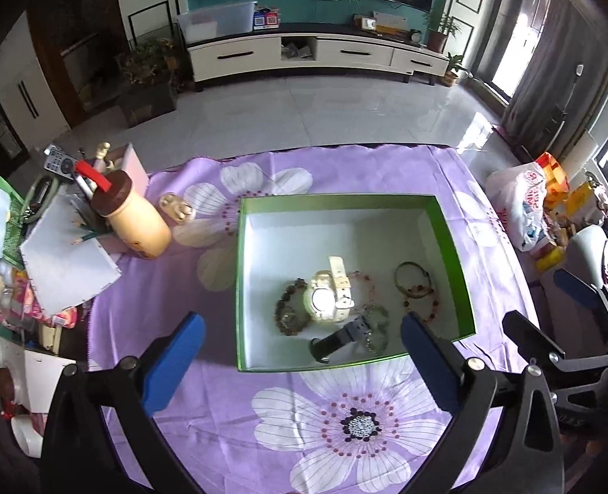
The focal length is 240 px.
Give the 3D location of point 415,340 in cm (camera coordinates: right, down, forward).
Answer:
(5.0, 4.2, 9.4)

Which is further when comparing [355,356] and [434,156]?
[434,156]

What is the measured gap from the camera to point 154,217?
11.70 inches

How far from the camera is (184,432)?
21.8 cm

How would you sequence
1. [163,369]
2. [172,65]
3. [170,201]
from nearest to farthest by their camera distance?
[163,369]
[170,201]
[172,65]

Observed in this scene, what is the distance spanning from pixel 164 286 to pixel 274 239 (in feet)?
0.60

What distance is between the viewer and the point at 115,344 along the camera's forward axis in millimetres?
259

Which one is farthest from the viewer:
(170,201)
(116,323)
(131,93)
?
(131,93)

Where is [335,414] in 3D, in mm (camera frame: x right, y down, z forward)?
(40, 211, 249)

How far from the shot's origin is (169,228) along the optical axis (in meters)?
0.35

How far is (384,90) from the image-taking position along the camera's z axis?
146.5 centimetres

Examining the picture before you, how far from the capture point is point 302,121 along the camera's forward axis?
119.4 centimetres

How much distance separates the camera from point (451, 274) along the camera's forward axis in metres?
0.29

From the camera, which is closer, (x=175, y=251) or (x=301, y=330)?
(x=301, y=330)

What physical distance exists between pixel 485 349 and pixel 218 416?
40.8cm

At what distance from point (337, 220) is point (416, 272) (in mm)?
146

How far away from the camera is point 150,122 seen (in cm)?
119.7

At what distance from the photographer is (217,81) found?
1356 millimetres

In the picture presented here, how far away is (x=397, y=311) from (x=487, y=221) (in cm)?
30.3

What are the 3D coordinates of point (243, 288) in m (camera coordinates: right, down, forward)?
(-0.072, 0.050, 0.277)

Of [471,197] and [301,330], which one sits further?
[471,197]

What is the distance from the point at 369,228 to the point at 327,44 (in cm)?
159.0

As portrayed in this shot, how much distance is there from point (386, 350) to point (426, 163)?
393 millimetres
